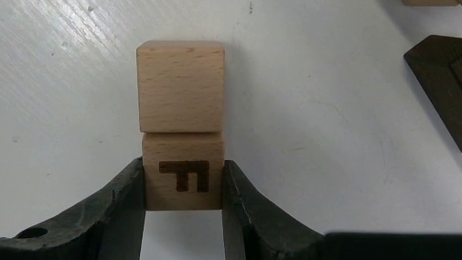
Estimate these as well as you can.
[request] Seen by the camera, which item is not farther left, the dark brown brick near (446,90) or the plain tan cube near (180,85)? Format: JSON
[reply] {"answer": "the dark brown brick"}
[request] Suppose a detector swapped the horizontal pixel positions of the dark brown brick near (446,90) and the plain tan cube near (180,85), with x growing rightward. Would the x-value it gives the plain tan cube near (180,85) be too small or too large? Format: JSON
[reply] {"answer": "too large"}
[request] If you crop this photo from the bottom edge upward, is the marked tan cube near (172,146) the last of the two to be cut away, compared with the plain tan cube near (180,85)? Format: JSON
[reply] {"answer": "no"}
